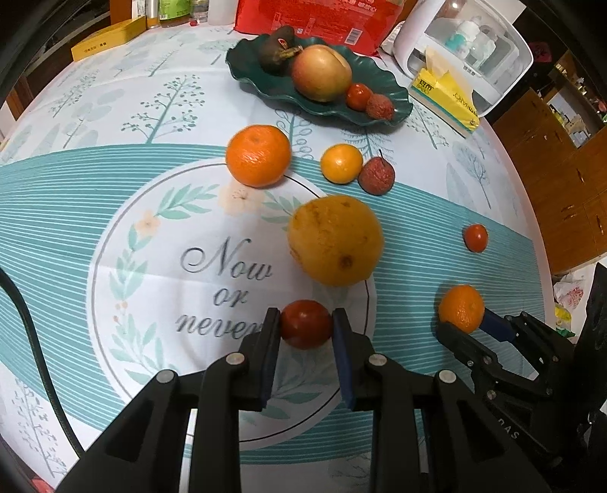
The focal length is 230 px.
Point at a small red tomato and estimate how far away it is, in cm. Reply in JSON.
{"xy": [305, 323], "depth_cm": 10.8}
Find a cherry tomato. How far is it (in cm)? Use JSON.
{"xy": [475, 237], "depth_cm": 18.9}
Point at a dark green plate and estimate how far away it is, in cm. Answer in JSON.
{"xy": [253, 69], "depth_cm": 20.5}
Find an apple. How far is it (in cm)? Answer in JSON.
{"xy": [321, 73], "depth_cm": 16.8}
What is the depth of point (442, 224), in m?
0.203
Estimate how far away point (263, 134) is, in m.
0.137
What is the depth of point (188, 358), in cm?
11.7
